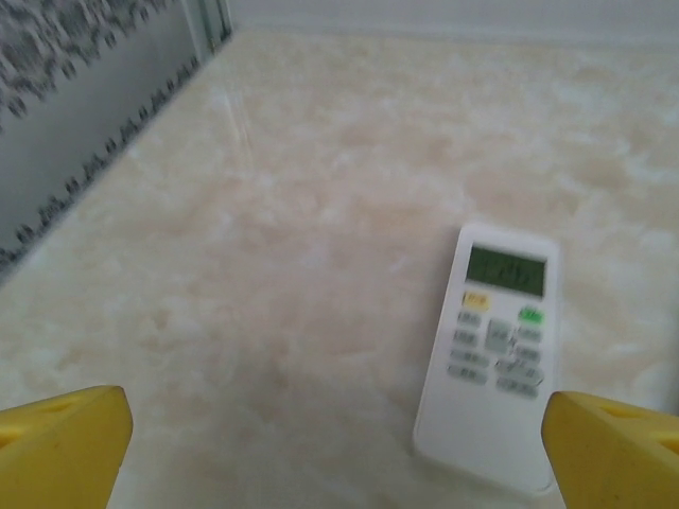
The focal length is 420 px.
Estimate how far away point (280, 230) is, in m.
0.264
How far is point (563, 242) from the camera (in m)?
0.245
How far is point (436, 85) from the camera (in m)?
0.369
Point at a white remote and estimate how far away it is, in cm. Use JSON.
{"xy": [491, 375], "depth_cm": 17.9}
